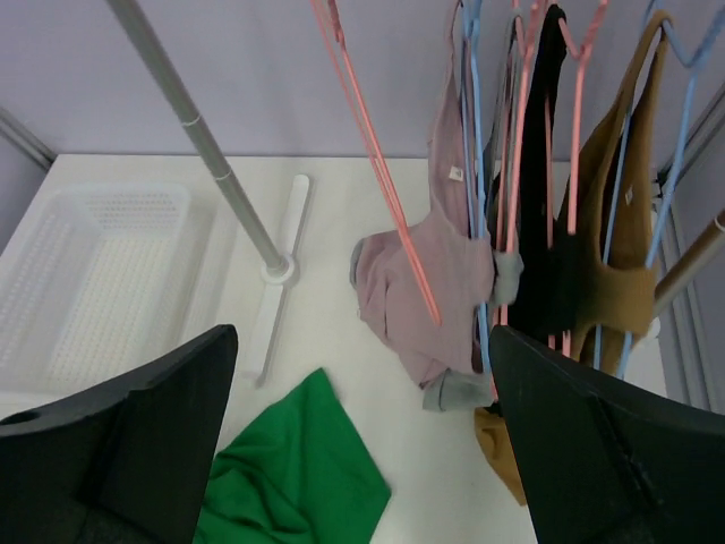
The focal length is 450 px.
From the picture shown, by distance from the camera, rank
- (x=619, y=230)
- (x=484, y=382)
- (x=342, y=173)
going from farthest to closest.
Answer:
1. (x=342, y=173)
2. (x=484, y=382)
3. (x=619, y=230)

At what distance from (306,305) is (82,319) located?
375mm

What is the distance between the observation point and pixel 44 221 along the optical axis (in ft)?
2.315

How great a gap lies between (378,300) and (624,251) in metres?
0.367

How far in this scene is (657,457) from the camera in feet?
0.209

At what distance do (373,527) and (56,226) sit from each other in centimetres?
67.6

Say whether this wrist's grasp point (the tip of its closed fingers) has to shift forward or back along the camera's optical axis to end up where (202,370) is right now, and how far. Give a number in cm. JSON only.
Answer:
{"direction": "back", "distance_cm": 3.1}

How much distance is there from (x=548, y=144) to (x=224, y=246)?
0.550 metres

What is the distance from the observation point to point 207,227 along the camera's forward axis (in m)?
0.782

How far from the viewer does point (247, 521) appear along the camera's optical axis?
525 mm

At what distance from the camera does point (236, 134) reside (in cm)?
79.7

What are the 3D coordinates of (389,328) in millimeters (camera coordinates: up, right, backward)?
(-71, 31, -621)

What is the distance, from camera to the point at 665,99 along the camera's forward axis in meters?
0.615

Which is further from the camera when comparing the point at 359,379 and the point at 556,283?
the point at 359,379

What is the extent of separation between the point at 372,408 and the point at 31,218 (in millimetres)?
751

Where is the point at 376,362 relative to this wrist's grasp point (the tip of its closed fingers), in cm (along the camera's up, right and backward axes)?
(-10.1, 1.5, -48.1)

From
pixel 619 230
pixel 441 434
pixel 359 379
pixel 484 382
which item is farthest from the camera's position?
pixel 359 379

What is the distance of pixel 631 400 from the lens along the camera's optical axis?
82 millimetres

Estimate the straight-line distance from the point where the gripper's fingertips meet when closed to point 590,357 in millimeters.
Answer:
233

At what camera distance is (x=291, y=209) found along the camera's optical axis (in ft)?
2.461

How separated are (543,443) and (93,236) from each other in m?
0.864

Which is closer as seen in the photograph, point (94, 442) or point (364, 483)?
point (94, 442)

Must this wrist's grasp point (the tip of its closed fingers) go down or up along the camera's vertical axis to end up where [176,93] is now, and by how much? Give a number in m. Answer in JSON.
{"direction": "up", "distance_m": 0.179}

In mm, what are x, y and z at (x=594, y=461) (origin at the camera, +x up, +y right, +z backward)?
(-34, 42, -82)

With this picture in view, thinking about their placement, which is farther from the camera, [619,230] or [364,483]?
[364,483]

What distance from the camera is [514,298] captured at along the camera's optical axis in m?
0.296

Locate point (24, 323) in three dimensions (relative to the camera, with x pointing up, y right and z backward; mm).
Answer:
(-71, -524, -670)
